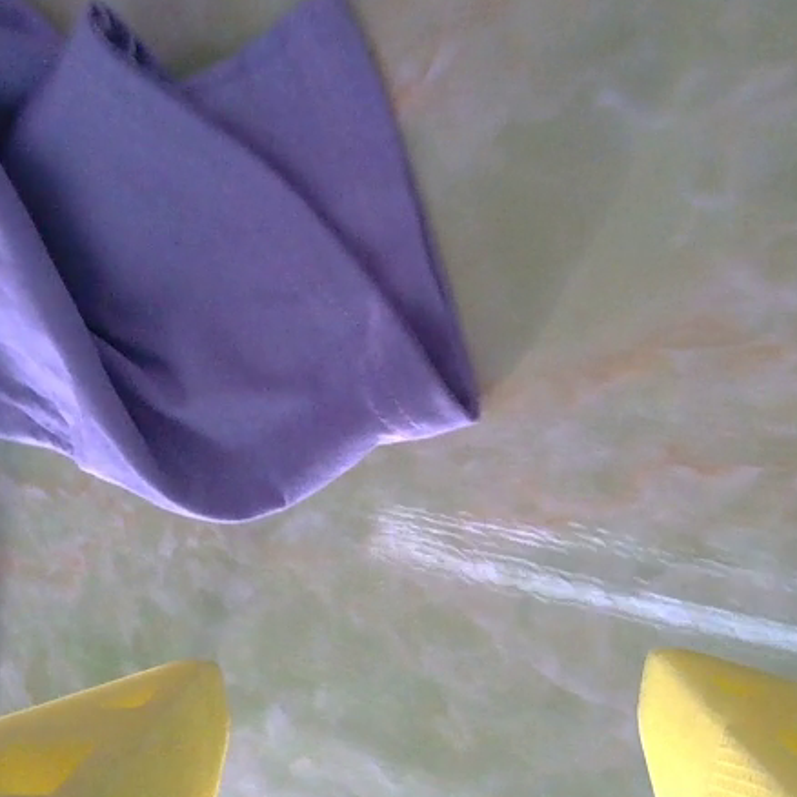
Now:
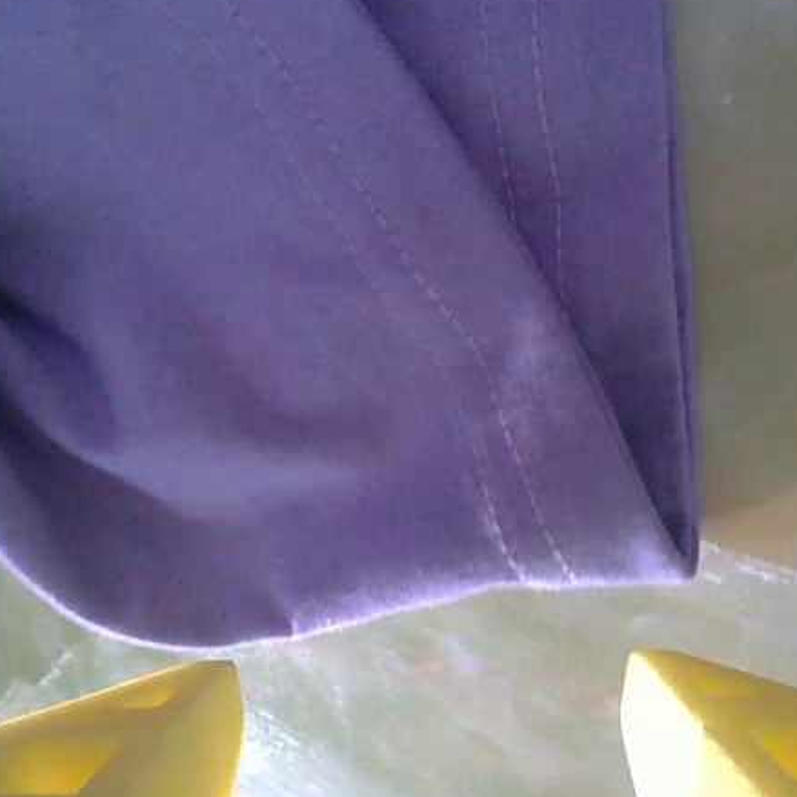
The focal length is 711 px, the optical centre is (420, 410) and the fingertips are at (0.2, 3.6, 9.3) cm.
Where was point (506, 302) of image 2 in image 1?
[363, 298]
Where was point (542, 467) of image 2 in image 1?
[388, 369]
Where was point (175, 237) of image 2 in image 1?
[212, 296]
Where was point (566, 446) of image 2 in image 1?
[396, 356]
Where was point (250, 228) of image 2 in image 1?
[247, 286]
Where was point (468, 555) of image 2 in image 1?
[363, 422]
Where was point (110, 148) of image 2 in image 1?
[178, 259]
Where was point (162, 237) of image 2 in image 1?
[206, 297]
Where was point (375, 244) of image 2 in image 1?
[305, 284]
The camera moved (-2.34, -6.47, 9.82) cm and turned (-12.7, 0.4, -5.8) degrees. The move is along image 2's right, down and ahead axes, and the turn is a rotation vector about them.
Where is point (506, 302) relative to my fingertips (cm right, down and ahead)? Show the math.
Same point in image 1: (363, 298)
Lens distortion: small
Corrected for the turn = (363, 298) rotated by (12.7, -0.4, 5.8) degrees = (375, 122)
Shift in y = 122 − 302 = -180 px
Pixels from centre = 122 − 410 = -288 px
Depth = (focal length × move down − pixels from centre × move ahead) / shift = (711 × (-6.47) − (-288) × 9.82) / (-180) = (-4600.17 − (-2828.16)) / (-180) = -1772.01 / (-180) = 9.8 cm
Right of the camera = (x − centre x) × depth / focal length = (506 − 420) × 9.8 / 711 = 1.2 cm
Down from the camera = (y − centre y) × depth / focal length = (302 − 410) × 9.8 / 711 = -1.5 cm
From the fingertips = (right, down, depth) − fingertips = (1.2, -1.5, 9.8) − (0.2, 3.6, 9.3) = (1.0, -5.1, 0.5) cm
Is that point where the fingertips would close? no
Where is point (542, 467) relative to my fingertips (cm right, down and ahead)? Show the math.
Same point in image 1: (388, 369)
Lens distortion: small
Corrected for the turn = (388, 369) rotated by (12.7, -0.4, 5.8) degrees = (394, 203)
Shift in y = 203 − 467 = -264 px
Pixels from centre = 203 − 410 = -207 px
Depth = (focal length × move down − pixels from centre × move ahead) / shift = (711 × (-6.47) − (-207) × 9.82) / (-264) = (-4600.17 − (-2032.74)) / (-264) = -2567.43 / (-264) = 9.7 cm
Right of the camera = (x − centre x) × depth / focal length = (542 − 420) × 9.7 / 711 = 1.7 cm
Down from the camera = (y − centre y) × depth / focal length = (467 − 410) × 9.7 / 711 = 0.8 cm
From the fingertips = (right, down, depth) − fingertips = (1.7, 0.8, 9.7) − (0.2, 3.6, 9.3) = (1.5, -2.8, 0.4) cm
Is that point where the fingertips would close? no
